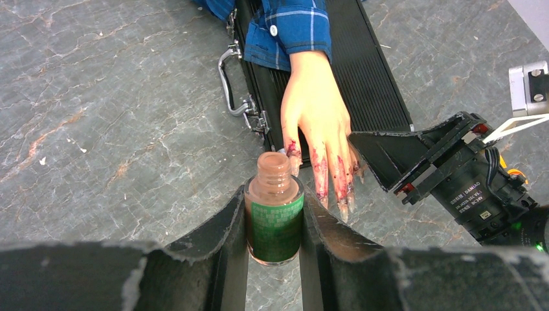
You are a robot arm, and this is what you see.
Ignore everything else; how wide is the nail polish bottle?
Around 0.9 inches
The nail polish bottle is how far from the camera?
Around 4.2 inches
